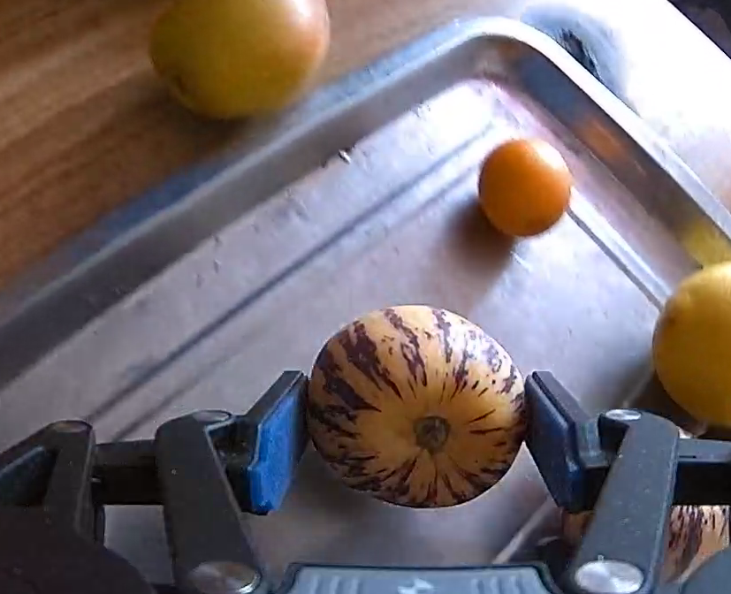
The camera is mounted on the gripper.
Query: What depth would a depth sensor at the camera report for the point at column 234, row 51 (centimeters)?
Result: approximately 18.7 cm
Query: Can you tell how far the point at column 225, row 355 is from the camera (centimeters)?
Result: approximately 19.1 cm
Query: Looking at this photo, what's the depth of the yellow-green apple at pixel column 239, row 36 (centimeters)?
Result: approximately 18.6 cm
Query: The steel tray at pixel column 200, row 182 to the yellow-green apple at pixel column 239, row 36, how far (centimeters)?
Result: approximately 4.6 cm
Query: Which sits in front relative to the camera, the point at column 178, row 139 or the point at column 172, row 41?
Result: the point at column 172, row 41
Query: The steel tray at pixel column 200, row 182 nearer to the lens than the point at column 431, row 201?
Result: yes
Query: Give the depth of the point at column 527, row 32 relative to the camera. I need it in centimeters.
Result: approximately 26.0 cm
